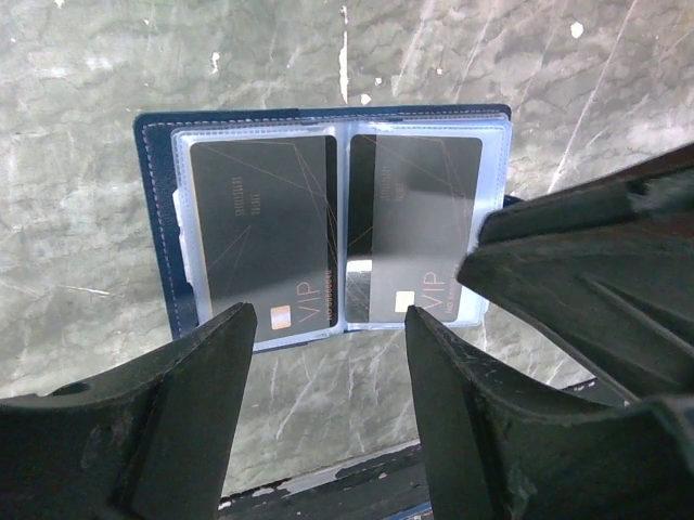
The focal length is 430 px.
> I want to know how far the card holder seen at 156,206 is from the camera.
The camera is 15.3 cm from the card holder seen at 156,206.
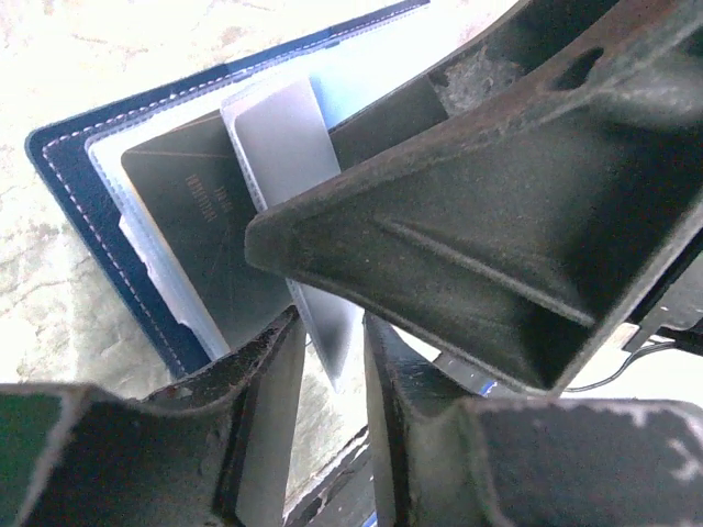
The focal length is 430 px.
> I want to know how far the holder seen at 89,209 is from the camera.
The camera is 11.2 cm from the holder seen at 89,209.
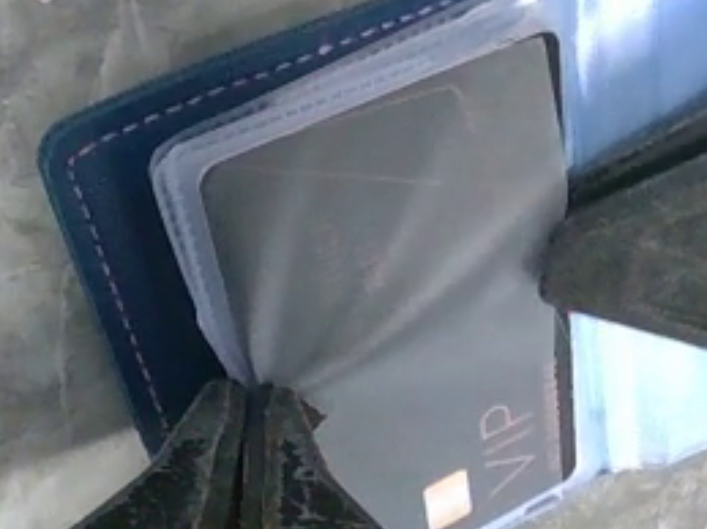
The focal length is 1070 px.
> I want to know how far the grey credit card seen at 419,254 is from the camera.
The camera is 14.7 cm from the grey credit card seen at 419,254.
